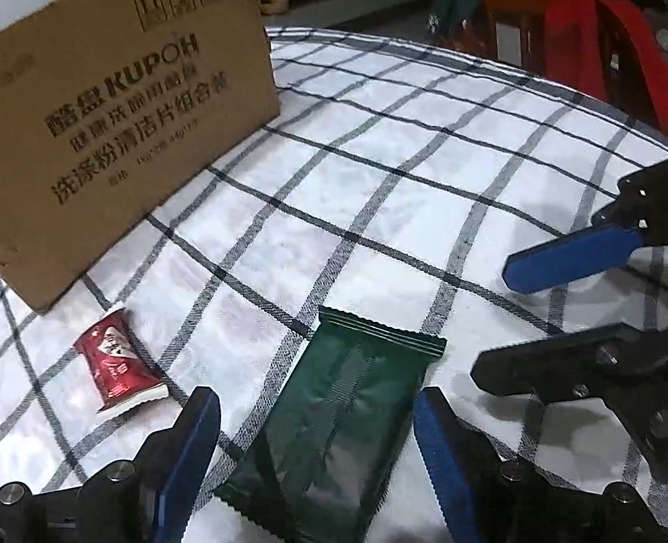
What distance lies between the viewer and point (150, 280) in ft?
0.661

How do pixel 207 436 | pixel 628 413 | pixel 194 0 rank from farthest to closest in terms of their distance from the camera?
pixel 194 0
pixel 207 436
pixel 628 413

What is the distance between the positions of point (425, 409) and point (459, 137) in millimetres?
212

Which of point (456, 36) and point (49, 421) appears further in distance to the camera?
point (456, 36)

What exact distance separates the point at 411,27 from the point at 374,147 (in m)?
3.006

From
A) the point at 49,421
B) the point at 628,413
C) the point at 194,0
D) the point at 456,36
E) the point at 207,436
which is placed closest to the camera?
the point at 628,413

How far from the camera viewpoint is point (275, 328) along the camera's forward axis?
174 mm

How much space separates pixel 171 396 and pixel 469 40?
0.600m

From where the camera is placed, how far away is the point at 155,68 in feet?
0.628

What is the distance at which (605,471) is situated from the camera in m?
0.114

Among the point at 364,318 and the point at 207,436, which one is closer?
the point at 207,436

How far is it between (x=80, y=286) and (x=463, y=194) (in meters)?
0.235

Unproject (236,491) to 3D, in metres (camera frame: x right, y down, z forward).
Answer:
(-0.033, 0.076, 0.119)

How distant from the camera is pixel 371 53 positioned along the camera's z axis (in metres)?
0.382

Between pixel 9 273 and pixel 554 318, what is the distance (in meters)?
0.278

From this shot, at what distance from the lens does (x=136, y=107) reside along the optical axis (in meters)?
0.194

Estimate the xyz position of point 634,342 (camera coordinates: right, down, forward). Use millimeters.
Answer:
(75, 16, 77)

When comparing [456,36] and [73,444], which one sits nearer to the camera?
[73,444]

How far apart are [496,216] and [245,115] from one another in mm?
187

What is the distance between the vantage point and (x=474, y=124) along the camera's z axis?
269mm

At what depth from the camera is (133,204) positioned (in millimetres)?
223

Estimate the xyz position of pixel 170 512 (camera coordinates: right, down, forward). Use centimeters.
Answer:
(-3.4, 5.1, 6.8)

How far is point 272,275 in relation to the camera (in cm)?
19.4
